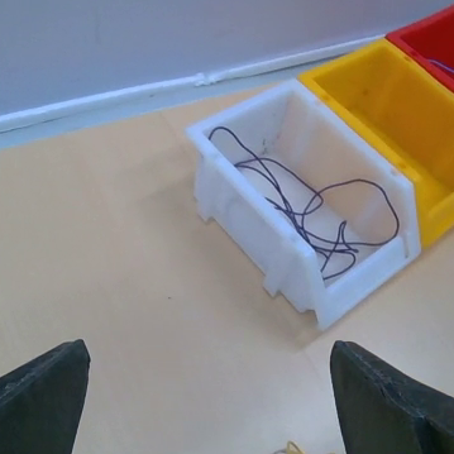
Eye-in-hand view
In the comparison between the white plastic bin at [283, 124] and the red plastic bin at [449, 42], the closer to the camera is the white plastic bin.
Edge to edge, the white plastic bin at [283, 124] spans 0.130 m.
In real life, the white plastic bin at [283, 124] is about 0.185 m long.
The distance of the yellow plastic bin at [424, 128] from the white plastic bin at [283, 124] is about 0.145 m.
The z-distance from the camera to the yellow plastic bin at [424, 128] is 0.477 m.
